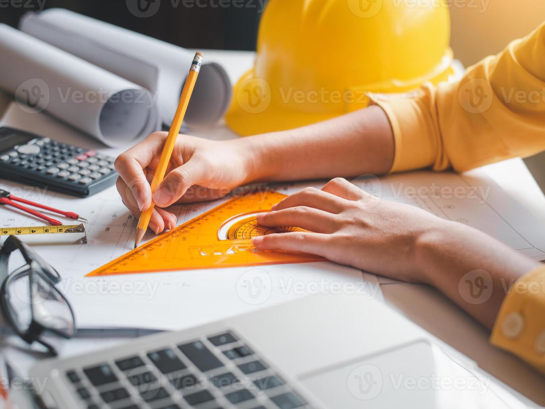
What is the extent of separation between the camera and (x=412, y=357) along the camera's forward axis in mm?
389

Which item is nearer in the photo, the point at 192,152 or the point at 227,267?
the point at 227,267

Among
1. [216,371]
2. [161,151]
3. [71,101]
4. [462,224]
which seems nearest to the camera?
[216,371]

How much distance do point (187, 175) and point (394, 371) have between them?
1.09ft

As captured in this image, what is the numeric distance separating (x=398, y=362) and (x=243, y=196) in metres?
0.37

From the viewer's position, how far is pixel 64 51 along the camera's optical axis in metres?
0.97

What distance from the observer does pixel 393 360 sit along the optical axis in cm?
39

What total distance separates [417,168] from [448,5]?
2.54ft

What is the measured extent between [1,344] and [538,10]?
3.77 ft

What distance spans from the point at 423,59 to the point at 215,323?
650mm

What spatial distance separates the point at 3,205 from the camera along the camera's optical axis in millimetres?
642

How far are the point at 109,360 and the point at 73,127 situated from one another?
0.60 meters

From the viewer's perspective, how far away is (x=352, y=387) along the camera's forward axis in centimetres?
36

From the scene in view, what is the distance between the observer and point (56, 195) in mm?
676

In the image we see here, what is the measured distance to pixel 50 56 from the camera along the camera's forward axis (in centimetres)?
87

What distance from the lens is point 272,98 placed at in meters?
0.89

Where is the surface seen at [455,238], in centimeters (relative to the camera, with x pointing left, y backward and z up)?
(-18, -51, -3)

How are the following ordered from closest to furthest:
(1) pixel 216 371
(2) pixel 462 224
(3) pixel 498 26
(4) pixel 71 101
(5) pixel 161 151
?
(1) pixel 216 371, (2) pixel 462 224, (5) pixel 161 151, (4) pixel 71 101, (3) pixel 498 26

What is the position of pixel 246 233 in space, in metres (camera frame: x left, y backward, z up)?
(0.03, -0.60, -0.03)

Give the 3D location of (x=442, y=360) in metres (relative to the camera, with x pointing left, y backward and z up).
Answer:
(-0.13, -0.39, -0.12)

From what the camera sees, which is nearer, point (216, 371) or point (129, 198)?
point (216, 371)

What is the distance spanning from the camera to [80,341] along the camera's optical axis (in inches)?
17.2
